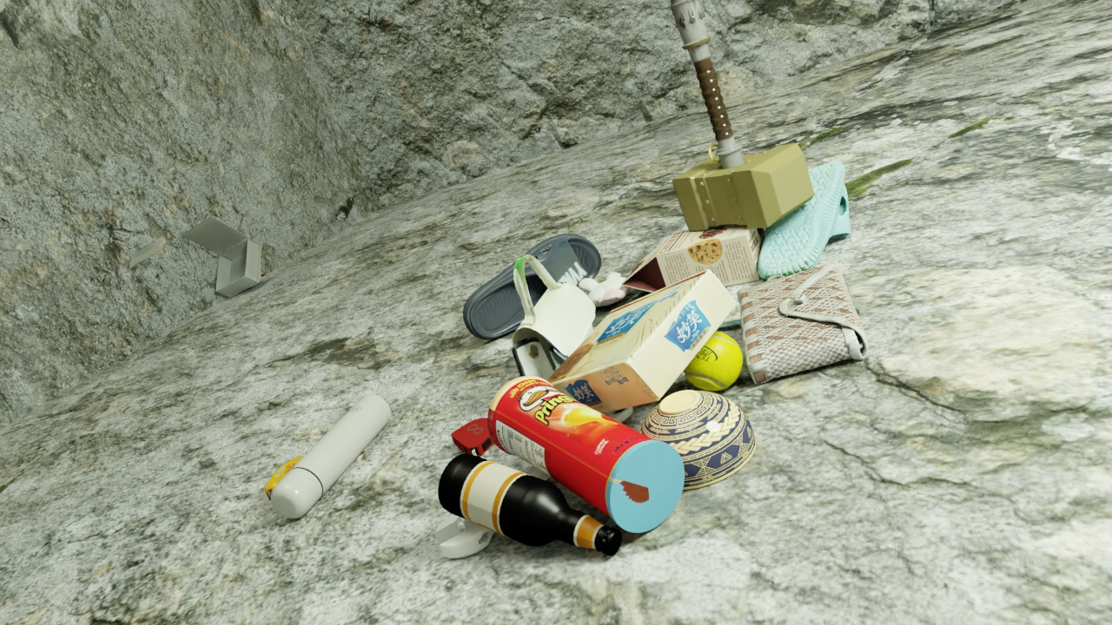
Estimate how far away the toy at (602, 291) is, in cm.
126.8
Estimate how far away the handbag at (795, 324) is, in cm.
90.0
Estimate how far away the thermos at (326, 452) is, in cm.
104.7
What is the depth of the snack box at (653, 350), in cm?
88.5
